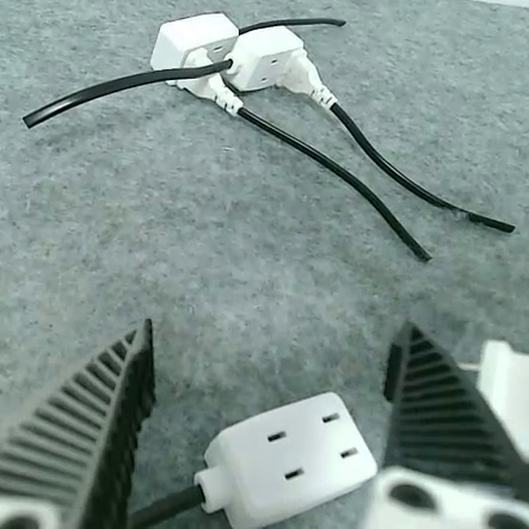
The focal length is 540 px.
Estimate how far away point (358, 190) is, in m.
0.291
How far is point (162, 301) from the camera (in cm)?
21.6
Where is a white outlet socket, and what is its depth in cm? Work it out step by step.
Location: (288, 459)
Endpoints: (204, 495), (358, 429)
Apparent span = √((358 - 204)² + (495 - 429)²) = 168 px
Actual span ≈ 5.6 cm
Distance = focal length × actual span / apparent span = 540 × 5.6 / 168 = 18.0 cm
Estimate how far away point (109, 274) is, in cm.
21.8
